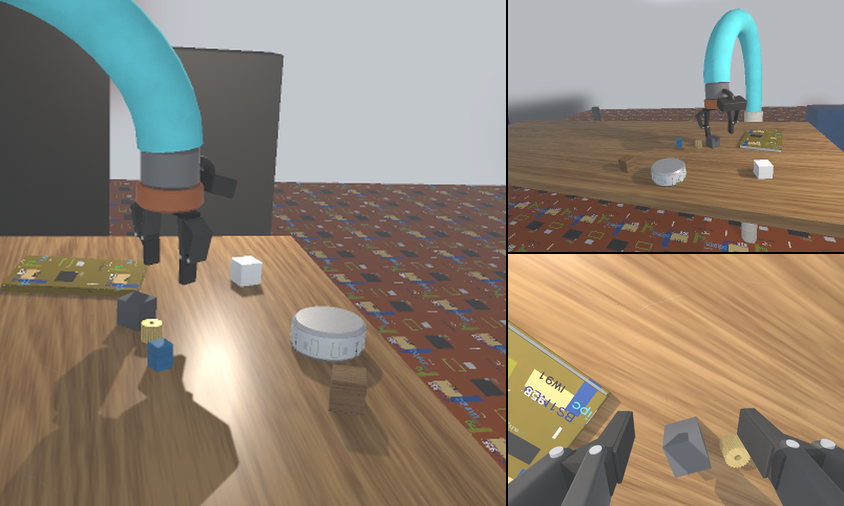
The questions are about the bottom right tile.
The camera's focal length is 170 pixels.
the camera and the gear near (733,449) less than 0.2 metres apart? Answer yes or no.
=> Yes
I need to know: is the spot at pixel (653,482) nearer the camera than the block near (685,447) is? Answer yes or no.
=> No
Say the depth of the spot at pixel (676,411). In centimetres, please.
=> Around 16.3 centimetres
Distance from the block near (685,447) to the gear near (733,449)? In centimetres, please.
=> Around 4.8 centimetres
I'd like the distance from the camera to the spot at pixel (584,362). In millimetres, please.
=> Around 148 millimetres
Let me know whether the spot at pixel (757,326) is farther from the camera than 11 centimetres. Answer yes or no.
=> Yes
